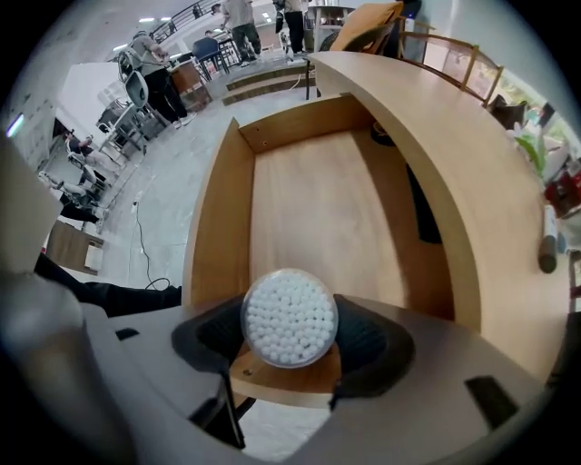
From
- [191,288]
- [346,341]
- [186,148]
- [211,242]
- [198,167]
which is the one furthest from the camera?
[186,148]

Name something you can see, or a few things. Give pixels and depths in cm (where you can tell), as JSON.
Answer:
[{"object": "black marker", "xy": [546, 244]}, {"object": "open wooden drawer", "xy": [313, 204], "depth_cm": 18.2}]

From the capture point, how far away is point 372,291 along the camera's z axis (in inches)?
5.04

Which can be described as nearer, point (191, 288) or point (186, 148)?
point (191, 288)

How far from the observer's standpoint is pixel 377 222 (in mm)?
153

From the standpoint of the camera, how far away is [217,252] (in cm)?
13.7

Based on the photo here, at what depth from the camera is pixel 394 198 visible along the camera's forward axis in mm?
153

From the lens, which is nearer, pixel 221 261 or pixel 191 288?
pixel 191 288

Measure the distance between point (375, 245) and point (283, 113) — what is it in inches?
9.37

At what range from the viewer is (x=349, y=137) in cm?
20.5

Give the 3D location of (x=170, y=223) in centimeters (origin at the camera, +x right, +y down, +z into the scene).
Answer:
(-72.9, -3.1, 66.9)

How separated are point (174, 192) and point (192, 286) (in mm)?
1024

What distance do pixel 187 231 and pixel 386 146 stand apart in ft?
2.774

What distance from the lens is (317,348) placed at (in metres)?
0.066

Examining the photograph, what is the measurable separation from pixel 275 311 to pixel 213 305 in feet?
0.120

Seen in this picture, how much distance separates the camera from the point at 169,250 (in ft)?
1.988

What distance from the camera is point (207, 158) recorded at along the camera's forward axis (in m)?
0.825

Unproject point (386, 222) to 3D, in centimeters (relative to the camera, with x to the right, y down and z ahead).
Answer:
(11.7, -0.8, 14.9)
